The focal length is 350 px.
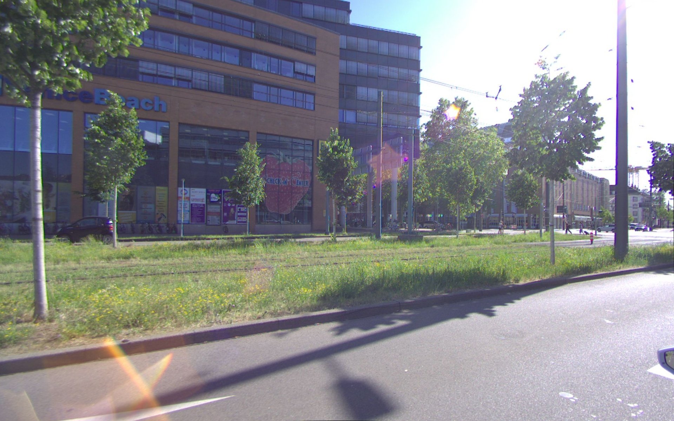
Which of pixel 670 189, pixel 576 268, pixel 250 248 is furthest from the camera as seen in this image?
pixel 670 189

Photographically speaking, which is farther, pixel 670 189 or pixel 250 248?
pixel 670 189

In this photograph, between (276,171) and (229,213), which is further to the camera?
(276,171)

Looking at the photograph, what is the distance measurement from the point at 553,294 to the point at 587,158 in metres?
5.41

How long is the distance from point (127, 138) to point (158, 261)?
6812 millimetres

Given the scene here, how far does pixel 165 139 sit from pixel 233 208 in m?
9.03

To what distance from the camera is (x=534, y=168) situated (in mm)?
10806

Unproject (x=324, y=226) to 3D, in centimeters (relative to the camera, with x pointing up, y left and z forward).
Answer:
(-125, 150, 3408)

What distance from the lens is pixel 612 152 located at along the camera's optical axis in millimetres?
11846

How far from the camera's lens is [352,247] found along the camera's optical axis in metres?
17.5

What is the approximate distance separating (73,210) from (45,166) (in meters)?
4.20

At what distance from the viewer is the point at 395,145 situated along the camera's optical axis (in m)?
26.1

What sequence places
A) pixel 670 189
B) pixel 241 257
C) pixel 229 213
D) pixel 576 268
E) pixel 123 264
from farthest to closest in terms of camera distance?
pixel 229 213, pixel 670 189, pixel 241 257, pixel 123 264, pixel 576 268

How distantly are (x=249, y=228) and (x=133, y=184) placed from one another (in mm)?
11456

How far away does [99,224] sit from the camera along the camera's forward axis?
18.9m

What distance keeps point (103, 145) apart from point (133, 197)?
20.4 metres

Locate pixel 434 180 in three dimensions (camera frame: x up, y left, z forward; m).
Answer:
(4.80, -14.83, 53.81)

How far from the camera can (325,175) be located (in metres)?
20.4

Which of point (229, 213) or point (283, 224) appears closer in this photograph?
point (229, 213)

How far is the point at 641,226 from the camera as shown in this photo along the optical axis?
7574cm

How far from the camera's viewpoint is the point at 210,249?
14610 mm

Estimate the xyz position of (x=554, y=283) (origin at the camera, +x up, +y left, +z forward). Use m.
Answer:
(-1.51, -4.75, 7.66)

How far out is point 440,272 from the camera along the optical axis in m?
7.28
